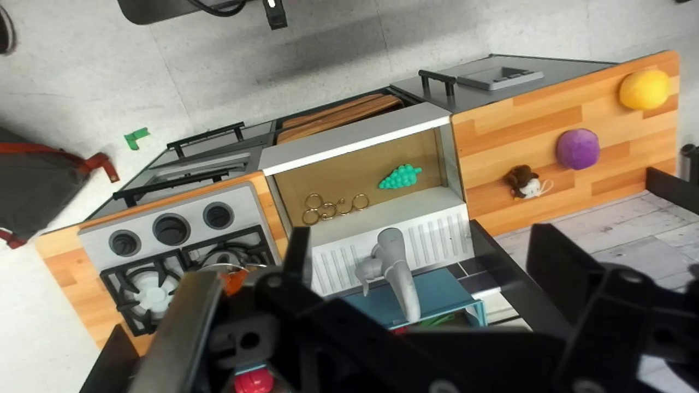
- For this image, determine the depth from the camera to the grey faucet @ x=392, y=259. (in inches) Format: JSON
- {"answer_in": 23.9}
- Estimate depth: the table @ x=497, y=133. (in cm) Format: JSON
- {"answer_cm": 67.5}
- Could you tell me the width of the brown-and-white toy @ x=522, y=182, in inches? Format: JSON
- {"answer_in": 2.0}
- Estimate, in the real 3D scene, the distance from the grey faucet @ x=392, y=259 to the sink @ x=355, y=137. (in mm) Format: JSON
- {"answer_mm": 255}
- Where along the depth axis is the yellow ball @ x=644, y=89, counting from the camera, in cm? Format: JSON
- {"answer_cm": 66.0}
